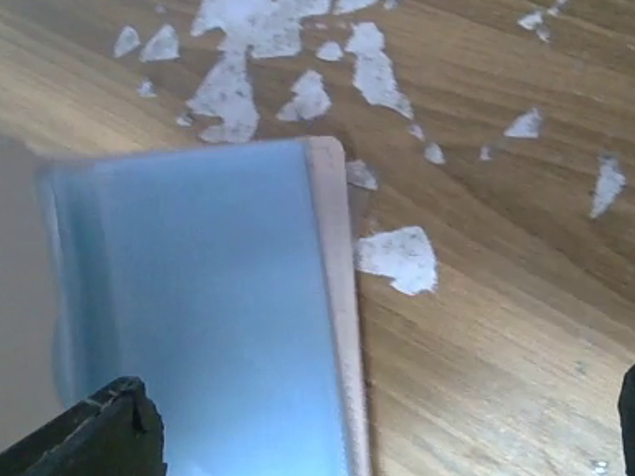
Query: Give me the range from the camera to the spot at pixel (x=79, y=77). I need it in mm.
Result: 241
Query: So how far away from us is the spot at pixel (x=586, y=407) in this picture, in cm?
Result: 14.8
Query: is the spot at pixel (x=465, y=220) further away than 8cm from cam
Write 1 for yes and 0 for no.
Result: 1
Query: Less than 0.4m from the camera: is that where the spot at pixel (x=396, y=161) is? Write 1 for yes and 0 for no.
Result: 1
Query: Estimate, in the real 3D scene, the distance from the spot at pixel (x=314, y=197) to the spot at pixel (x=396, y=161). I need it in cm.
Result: 2.5
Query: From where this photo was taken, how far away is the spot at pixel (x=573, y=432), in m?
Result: 0.150
